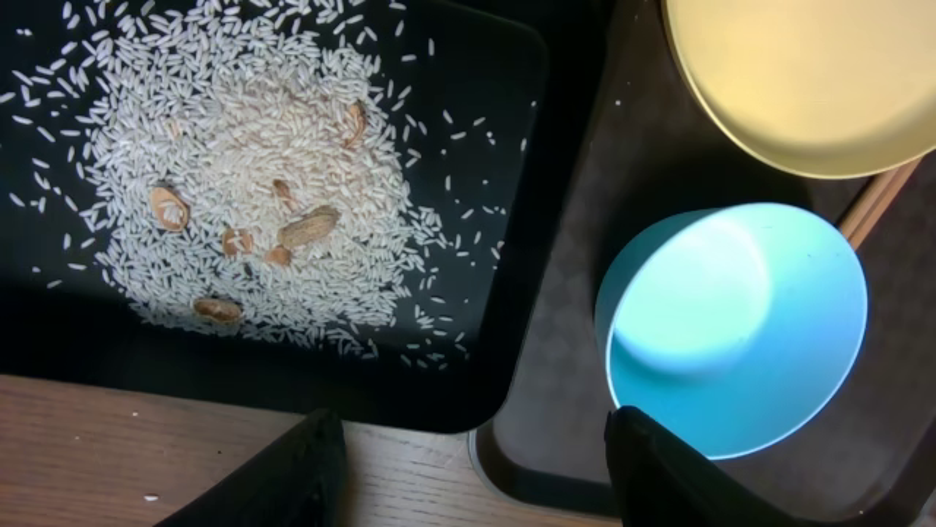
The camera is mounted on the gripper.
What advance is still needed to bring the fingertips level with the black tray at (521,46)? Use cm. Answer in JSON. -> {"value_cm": 15.3}
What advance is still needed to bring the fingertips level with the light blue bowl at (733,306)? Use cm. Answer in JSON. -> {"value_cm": 14.2}
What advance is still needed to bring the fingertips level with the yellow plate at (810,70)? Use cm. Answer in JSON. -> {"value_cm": 16.7}
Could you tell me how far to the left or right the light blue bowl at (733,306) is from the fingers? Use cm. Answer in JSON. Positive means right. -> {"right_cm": 13.8}
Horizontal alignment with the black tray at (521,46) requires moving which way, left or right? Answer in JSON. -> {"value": "right"}
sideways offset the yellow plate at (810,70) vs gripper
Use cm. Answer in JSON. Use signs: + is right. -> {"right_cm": 16.0}
